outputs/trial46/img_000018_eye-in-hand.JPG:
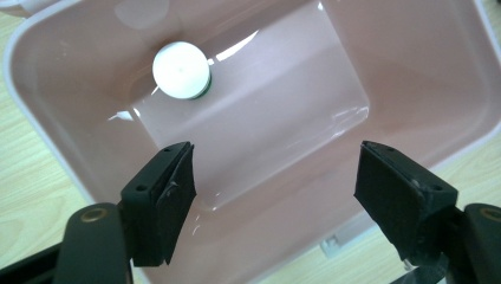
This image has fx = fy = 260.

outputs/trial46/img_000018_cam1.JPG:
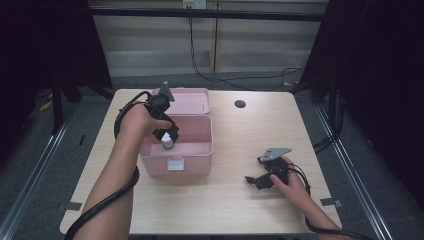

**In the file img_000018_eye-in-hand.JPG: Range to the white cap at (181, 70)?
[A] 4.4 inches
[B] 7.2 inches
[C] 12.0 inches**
B

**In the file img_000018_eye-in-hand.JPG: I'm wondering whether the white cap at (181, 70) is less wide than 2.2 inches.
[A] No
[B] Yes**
B

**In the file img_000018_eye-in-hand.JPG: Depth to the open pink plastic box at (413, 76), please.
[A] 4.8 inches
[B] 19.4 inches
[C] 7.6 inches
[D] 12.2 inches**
C

